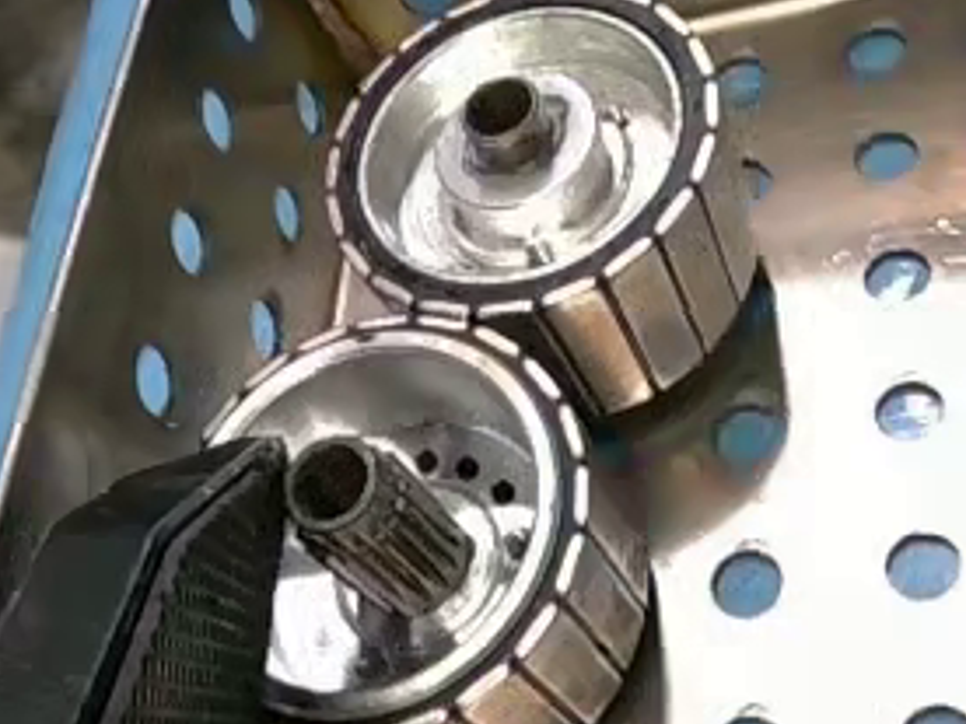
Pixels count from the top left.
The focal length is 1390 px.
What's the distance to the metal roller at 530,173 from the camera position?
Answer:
11.9 cm.
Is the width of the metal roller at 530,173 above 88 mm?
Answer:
No.
